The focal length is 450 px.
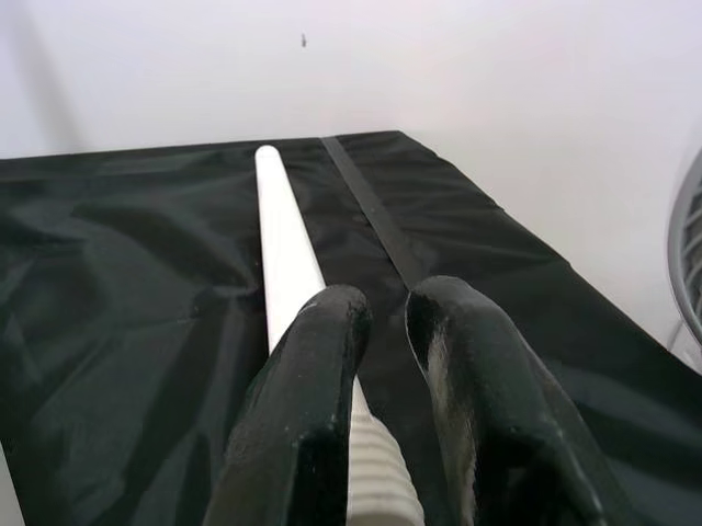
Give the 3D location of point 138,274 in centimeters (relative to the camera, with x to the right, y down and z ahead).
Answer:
(-12.8, 1.4, 26.8)

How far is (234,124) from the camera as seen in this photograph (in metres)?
0.488

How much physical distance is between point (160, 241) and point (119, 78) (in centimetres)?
24.6

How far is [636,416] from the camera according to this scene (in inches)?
6.93

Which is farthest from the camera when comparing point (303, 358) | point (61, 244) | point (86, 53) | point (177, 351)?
point (86, 53)

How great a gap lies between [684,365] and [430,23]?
1.327ft

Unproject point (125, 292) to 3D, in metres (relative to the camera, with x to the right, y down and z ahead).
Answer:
(-0.128, 0.024, 0.253)

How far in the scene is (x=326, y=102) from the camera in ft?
1.620

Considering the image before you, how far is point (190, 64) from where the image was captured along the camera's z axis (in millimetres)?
453

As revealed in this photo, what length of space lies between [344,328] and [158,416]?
0.144 m

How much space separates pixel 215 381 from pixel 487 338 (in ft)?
0.517

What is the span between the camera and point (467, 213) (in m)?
0.342

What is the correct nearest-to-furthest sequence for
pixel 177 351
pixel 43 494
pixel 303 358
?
1. pixel 303 358
2. pixel 43 494
3. pixel 177 351

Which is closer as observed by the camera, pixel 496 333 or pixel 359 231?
pixel 496 333

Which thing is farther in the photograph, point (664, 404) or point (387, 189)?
point (387, 189)

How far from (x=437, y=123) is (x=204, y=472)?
457mm

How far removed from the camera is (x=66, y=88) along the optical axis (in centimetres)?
44.6

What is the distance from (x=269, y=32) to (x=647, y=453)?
1.504 ft

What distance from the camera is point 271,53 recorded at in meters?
0.462

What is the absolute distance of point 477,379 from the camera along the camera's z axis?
6.2 centimetres

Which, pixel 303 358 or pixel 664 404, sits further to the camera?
pixel 664 404

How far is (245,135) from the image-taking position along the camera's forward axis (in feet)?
1.625

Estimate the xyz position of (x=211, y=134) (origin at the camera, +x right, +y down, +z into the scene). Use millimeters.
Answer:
(-153, -129, 488)
